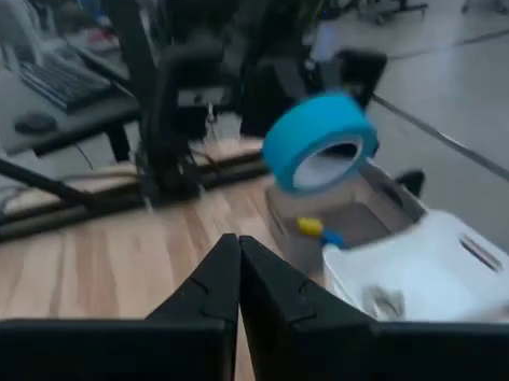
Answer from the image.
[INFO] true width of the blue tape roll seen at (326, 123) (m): 0.056
